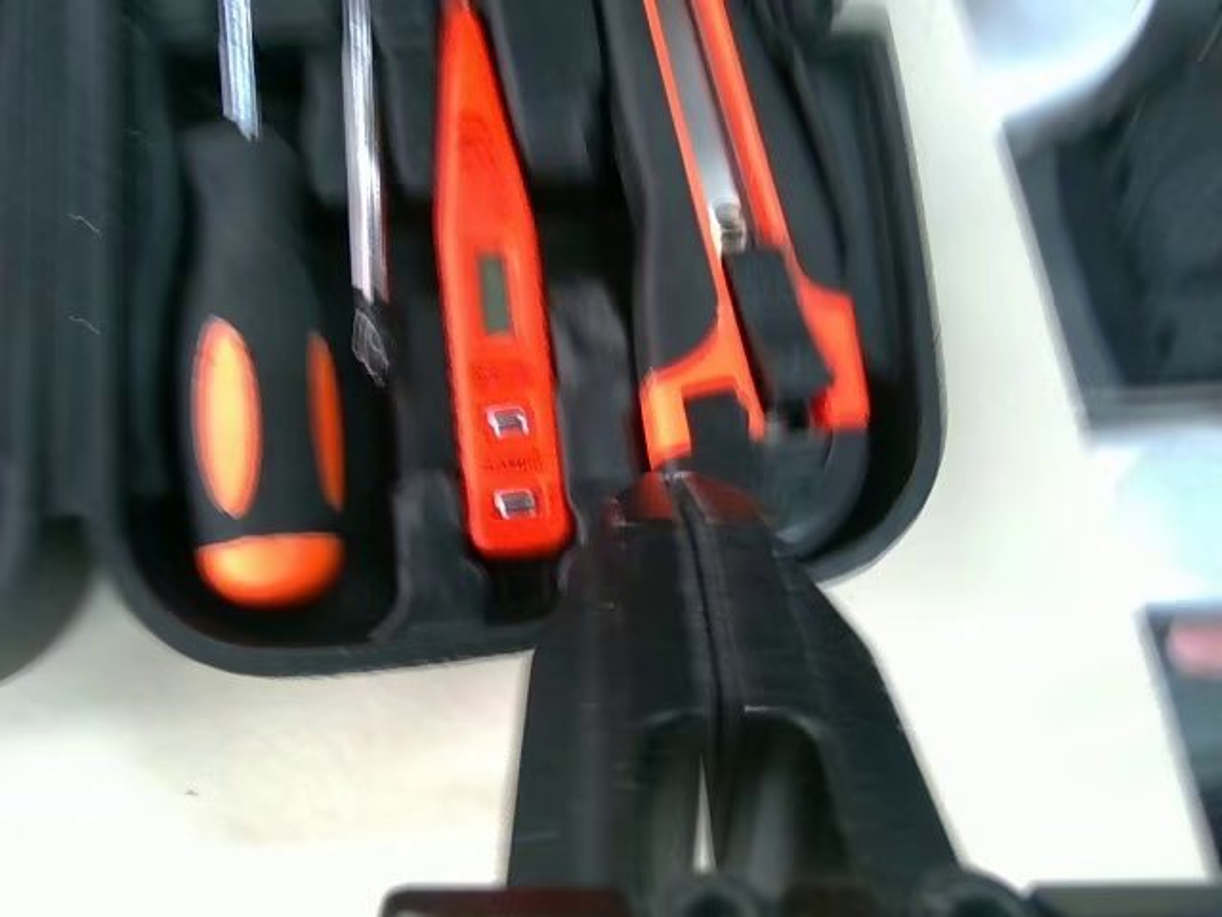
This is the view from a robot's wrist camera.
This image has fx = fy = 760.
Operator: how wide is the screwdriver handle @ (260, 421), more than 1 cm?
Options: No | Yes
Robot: Yes
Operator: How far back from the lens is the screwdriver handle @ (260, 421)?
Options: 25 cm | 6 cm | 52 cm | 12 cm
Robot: 12 cm
